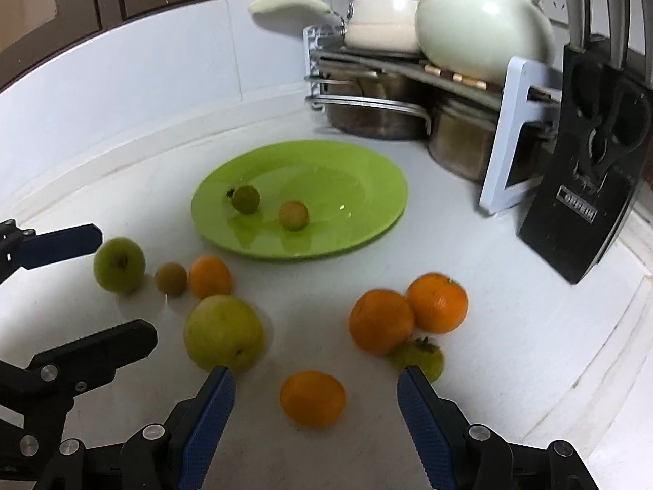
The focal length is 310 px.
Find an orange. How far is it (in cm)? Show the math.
Position in the image: (312, 398)
Opposite edges: (283, 382), (340, 415)
Apparent span = √((340 - 283)² + (415 - 382)²) = 66 px
Physical span ≈ 3.5 cm
Distance = focal length × physical span / apparent span = 310 × 3.5 / 66 = 16.4 cm
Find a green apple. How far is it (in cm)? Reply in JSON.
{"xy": [120, 265], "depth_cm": 22.2}
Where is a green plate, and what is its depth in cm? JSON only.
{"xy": [361, 175], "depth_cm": 33.2}
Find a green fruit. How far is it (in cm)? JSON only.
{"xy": [418, 354], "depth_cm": 16.8}
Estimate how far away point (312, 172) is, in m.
0.348
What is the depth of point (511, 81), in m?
0.173
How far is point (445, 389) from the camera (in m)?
0.177
